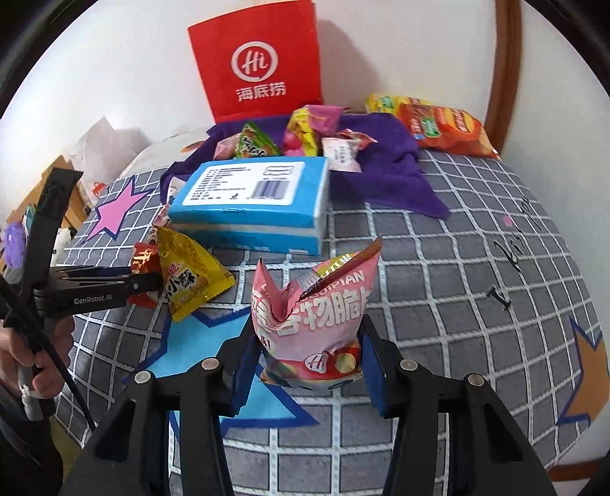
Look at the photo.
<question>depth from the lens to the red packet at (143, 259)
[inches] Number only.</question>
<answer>7.9</answer>
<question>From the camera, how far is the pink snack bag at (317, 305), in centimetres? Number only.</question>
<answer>8.6</answer>
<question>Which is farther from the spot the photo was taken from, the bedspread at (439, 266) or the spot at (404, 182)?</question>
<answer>spot at (404, 182)</answer>
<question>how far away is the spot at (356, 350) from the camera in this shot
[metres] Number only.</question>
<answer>0.098</answer>
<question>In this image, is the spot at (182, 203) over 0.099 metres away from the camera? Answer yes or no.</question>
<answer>Yes.</answer>
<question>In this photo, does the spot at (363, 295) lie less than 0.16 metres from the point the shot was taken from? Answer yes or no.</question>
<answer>Yes.</answer>
